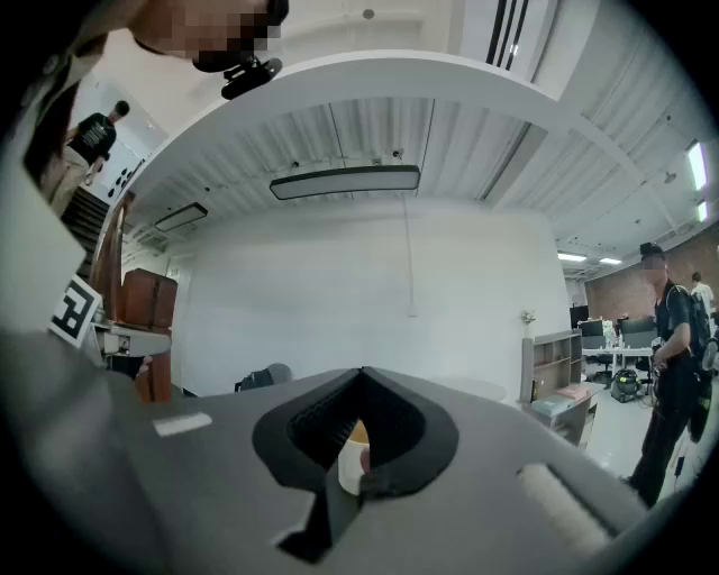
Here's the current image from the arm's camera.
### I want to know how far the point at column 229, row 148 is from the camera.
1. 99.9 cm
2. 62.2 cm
1. 99.9 cm

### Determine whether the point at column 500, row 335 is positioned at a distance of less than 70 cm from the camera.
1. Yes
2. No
2. No

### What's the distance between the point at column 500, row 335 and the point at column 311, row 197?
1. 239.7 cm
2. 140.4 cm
1. 239.7 cm

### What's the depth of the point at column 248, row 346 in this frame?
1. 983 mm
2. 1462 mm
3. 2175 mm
2. 1462 mm

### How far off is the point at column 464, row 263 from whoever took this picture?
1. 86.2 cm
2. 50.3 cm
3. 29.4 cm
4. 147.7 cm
4. 147.7 cm

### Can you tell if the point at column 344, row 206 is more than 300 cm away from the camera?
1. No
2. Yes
1. No

